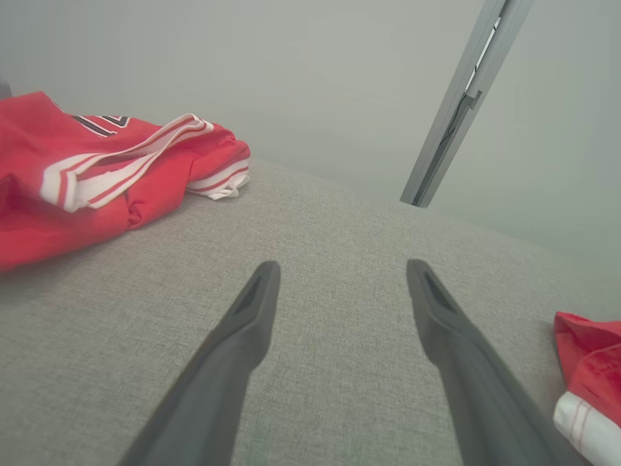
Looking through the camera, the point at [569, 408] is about 0.163 m away.
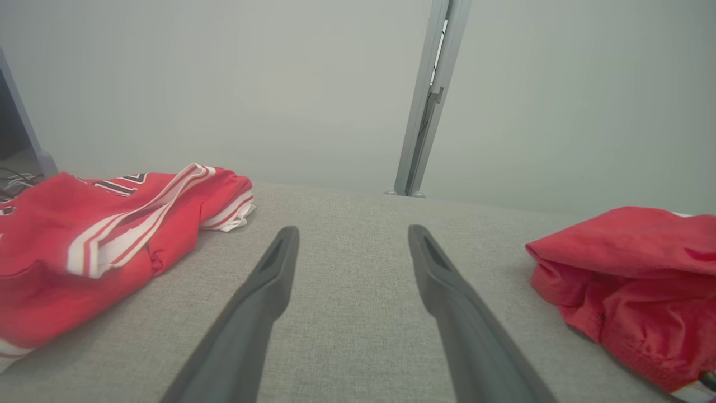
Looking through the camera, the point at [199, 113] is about 0.618 m away.
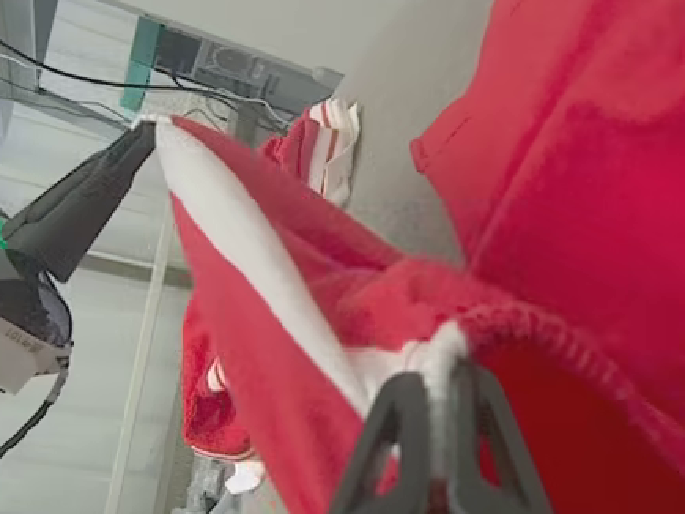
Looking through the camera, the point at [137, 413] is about 2.420 m away.
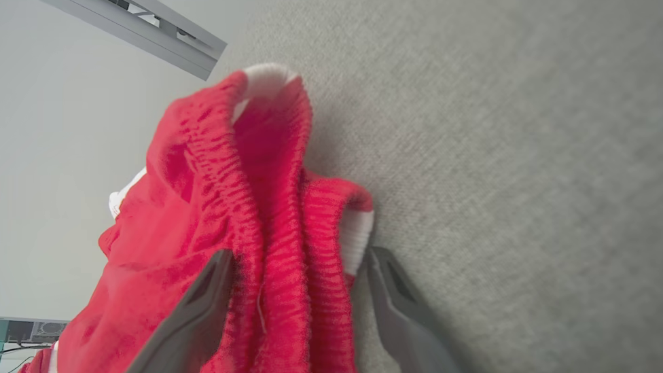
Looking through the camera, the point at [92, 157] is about 0.589 m away.
